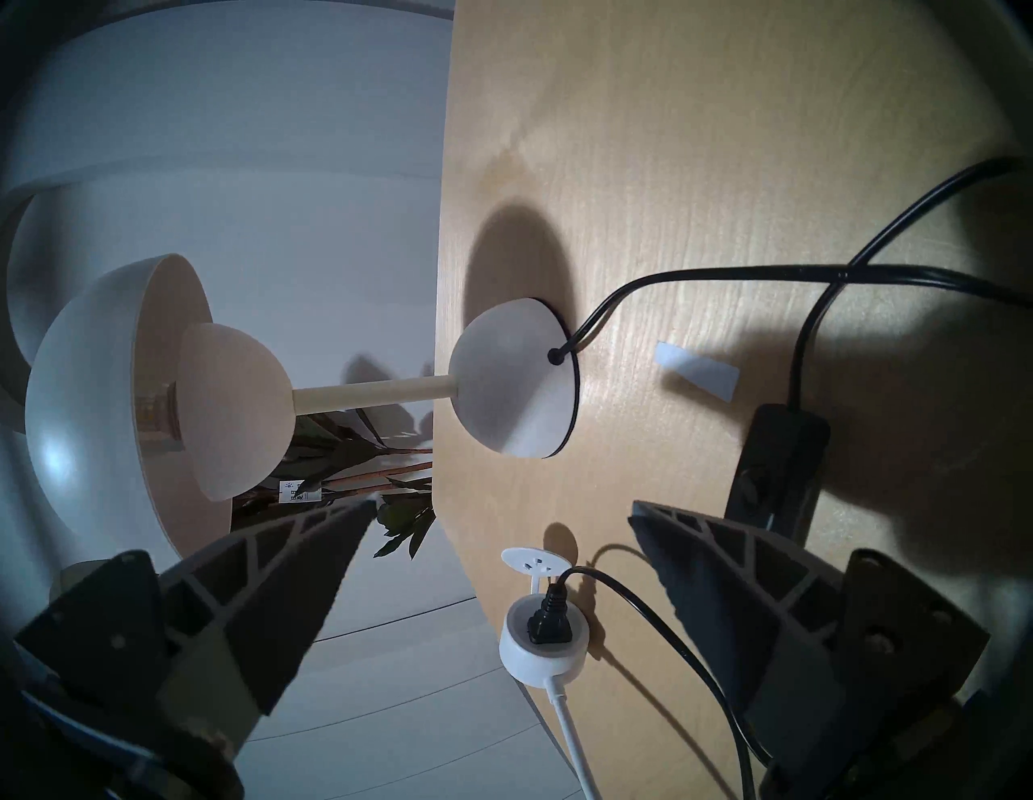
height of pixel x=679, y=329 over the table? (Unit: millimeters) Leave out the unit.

0

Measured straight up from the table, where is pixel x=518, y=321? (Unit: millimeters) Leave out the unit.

24

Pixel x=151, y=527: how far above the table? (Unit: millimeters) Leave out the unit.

224

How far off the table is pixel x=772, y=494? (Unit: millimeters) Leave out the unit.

25

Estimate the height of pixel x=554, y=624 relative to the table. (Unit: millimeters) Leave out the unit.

33

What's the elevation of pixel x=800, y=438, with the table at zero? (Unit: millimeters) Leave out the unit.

20

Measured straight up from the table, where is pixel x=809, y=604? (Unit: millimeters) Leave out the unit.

78

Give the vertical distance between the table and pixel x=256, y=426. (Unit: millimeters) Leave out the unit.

181

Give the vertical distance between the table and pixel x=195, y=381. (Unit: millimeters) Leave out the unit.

205

